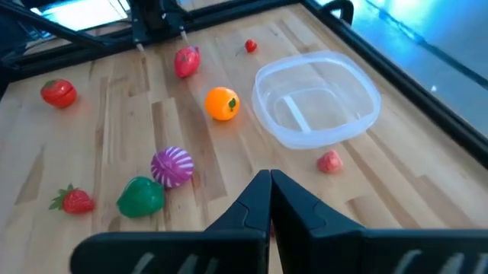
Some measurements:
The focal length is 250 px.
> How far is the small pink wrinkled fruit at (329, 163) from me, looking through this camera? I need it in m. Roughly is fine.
0.33 metres
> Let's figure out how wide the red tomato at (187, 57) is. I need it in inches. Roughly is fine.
2 inches
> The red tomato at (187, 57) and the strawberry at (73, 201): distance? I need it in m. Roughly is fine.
0.30 metres
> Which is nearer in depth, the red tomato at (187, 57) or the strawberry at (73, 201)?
The strawberry
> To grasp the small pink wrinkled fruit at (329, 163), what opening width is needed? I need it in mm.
31 millimetres
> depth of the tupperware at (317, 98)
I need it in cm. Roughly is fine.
42 centimetres
